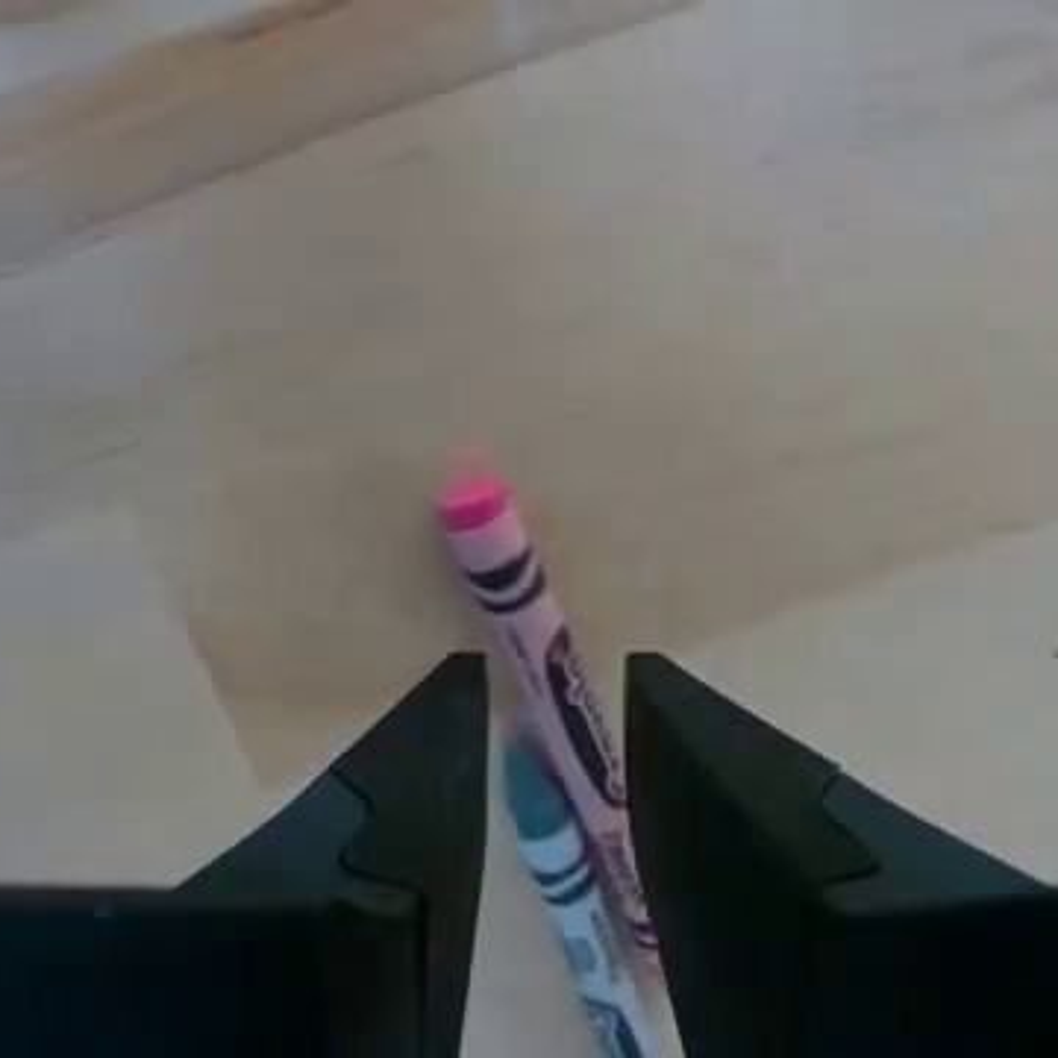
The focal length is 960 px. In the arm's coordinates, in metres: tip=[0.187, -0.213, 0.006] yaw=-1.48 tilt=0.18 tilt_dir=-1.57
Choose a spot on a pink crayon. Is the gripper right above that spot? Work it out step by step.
Pink crayon: at (501, 562)
Spot straight below the gripper: (537, 652)
Offset right in the picture ≈ -0.004 m
Offset up in the picture ≈ 0.011 m
Picture right, in the arm's axes = (cos(yaw), sin(yaw)) = (cos(-1.48), sin(-1.48)) = (0.091, -0.996)
Picture up, in the arm's axes = (-sin(yaw), cos(yaw)) = (0.996, 0.091)
Move = offset right × picture right + offset up × picture up = -0.004 × (0.091, -0.996) + 0.011 × (0.996, 0.091) = (0.011, 0.005) m
Target = tip + move = (0.187, -0.213) + (0.011, 0.005) = (0.198, -0.208) m
Length of the move = √(0.011² + 0.005²) = 0.012 m
Lined up (within 0.02 m)? 0.012 < 0.02, so yes
